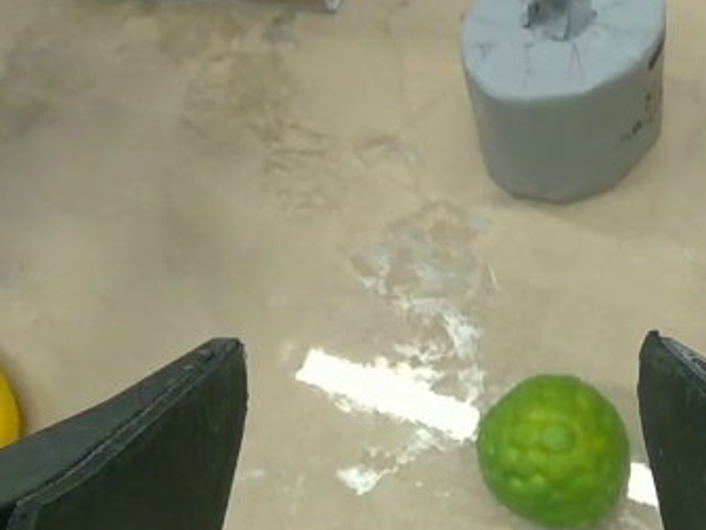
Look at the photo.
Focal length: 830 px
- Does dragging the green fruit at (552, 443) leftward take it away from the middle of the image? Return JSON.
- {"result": "no"}
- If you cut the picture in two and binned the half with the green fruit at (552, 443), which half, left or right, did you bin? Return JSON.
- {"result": "right"}
